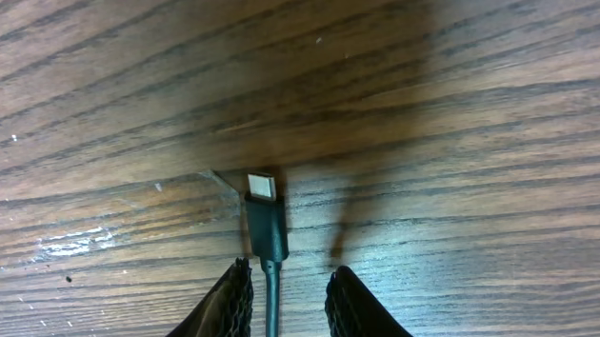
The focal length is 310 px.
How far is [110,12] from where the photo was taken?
0.240 ft

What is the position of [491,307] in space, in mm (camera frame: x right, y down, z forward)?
(67, 49, 107)

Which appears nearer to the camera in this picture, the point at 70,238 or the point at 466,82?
the point at 466,82

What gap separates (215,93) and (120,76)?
0.026 m

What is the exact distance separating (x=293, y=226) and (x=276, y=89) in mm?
43

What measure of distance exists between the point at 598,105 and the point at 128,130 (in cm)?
12.2

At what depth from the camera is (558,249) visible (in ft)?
0.310

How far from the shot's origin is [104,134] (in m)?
0.088

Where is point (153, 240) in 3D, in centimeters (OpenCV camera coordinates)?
(-5.0, 2.5, 10.5)

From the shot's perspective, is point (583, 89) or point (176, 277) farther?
point (176, 277)

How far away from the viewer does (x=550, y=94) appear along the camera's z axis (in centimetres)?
7.4

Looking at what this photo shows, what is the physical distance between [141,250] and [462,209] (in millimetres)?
107

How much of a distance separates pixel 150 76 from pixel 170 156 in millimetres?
23

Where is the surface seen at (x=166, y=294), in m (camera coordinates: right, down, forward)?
(-0.051, 0.049, 0.118)

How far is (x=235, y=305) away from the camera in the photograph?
6.8 centimetres

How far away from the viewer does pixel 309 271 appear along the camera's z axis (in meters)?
0.106

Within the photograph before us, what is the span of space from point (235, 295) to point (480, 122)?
7.5cm

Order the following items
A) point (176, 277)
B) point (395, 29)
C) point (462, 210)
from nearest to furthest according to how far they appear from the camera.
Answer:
point (395, 29) < point (462, 210) < point (176, 277)

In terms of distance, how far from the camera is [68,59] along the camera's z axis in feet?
0.259

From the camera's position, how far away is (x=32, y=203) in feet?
0.335

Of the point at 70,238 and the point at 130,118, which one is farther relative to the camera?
the point at 70,238

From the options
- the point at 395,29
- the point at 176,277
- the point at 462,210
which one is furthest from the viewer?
the point at 176,277

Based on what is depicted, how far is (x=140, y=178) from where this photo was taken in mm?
94
